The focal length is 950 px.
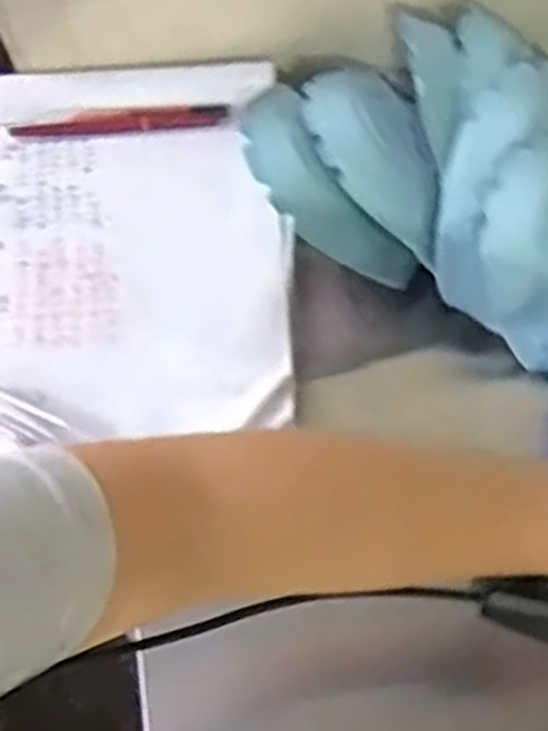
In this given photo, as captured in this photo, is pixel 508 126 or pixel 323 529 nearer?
pixel 323 529

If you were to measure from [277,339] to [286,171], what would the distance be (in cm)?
10.4

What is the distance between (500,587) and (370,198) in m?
0.30

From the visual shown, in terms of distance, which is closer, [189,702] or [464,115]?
[464,115]

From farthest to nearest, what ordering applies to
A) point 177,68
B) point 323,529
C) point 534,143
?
point 177,68 > point 534,143 > point 323,529

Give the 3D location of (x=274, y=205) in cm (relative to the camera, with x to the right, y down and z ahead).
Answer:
(0.2, -9.7, 62.1)

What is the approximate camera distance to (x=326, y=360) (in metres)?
0.81

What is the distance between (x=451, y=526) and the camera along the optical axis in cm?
38.6

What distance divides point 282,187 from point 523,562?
309 mm

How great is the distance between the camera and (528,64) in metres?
0.63

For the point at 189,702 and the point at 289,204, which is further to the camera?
the point at 189,702

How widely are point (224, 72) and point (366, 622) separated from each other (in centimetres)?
43.1

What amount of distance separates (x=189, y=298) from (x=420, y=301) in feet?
0.72

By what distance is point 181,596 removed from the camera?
363 millimetres

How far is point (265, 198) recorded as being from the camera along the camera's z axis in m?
0.62

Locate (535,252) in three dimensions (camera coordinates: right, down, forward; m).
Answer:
(0.172, -0.072, 0.624)

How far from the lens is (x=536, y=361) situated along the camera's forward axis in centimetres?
66.8

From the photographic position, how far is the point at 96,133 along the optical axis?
0.70m

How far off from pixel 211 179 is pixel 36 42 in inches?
6.66

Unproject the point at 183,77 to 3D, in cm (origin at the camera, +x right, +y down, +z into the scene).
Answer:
(-6.0, -19.6, 71.2)

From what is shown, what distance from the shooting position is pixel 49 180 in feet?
2.23

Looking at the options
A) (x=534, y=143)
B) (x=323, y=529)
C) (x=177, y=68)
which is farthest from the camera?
(x=177, y=68)

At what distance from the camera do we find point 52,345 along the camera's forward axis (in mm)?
629
